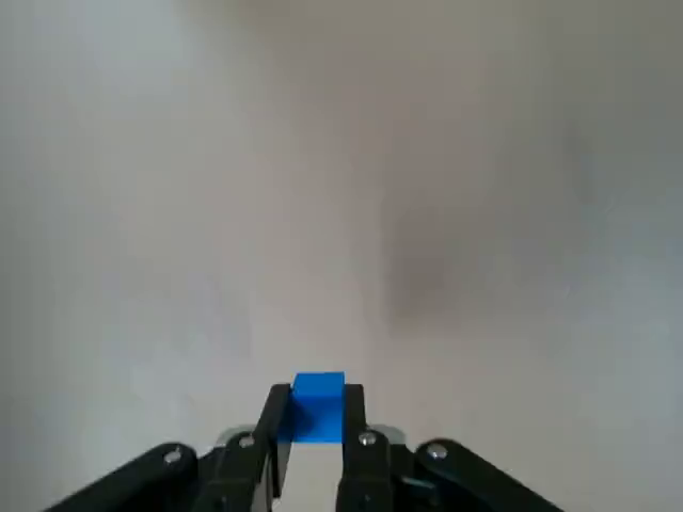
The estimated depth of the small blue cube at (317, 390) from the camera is 14 cm.
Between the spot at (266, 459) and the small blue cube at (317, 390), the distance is 4 cm.
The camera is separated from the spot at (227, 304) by 25 cm.
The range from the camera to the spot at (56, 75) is 26 cm.
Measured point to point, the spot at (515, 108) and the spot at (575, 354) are 15 cm apart.
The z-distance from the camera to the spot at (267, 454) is 11 cm.
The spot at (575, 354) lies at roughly 24 cm from the camera.
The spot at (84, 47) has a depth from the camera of 26 cm.
